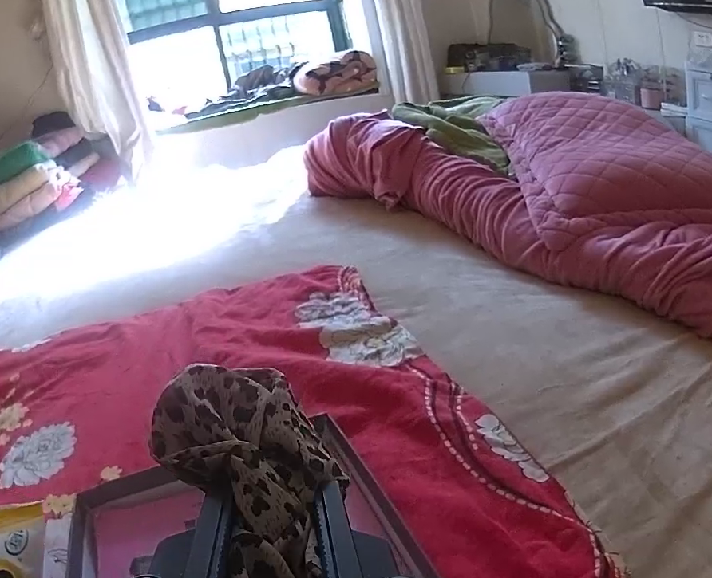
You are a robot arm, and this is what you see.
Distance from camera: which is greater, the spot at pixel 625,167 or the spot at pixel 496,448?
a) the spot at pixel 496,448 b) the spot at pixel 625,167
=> b)
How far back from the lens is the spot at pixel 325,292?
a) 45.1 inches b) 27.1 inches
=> b)
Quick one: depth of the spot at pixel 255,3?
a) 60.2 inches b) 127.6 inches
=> b)
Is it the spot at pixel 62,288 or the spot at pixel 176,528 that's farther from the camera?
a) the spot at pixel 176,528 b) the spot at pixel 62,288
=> b)
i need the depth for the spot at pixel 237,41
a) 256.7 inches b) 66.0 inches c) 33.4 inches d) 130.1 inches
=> d)
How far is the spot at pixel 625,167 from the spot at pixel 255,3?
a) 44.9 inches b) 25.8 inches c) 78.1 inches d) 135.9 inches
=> d)
